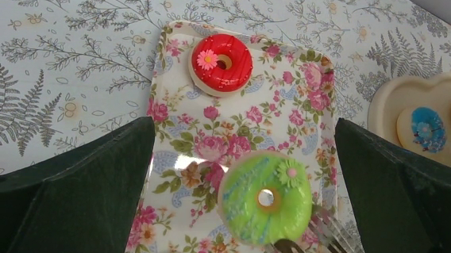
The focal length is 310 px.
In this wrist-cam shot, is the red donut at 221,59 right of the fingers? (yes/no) no
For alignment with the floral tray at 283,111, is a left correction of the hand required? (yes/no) no
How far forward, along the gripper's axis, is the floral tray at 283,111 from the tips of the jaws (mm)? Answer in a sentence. The forward offset of the floral tray at 283,111 from the gripper's fingertips along the gripper's axis is 131 mm.
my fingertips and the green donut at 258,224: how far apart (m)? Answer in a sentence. The straight-line distance between the gripper tips and the green donut at 258,224 is 0.083 m.
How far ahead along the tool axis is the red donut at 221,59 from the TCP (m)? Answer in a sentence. Looking down the gripper's axis, the fingertips are behind the red donut at 221,59 by 0.148 m.
